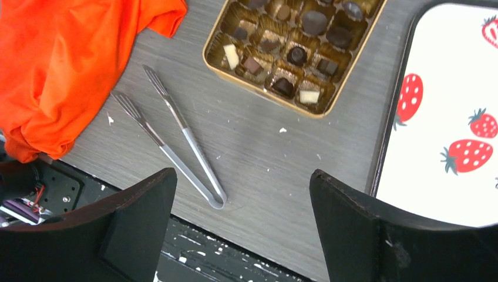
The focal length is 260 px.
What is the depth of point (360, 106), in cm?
36.2
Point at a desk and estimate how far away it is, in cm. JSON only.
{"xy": [276, 170], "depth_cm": 38.3}
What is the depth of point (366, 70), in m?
0.358
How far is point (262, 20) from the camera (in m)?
0.349
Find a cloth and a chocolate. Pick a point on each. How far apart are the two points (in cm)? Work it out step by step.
Cloth: pixel (53, 70), depth: about 35.9 cm
Chocolate: pixel (298, 56), depth: about 34.5 cm
Difference across the image: about 34.7 cm
Depth difference = 35.9 - 34.5 = 1.4 cm
Total distance = sqrt(difference across the image^2 + depth difference^2) = sqrt(34.7^2 + 1.4^2) = 34.7 cm
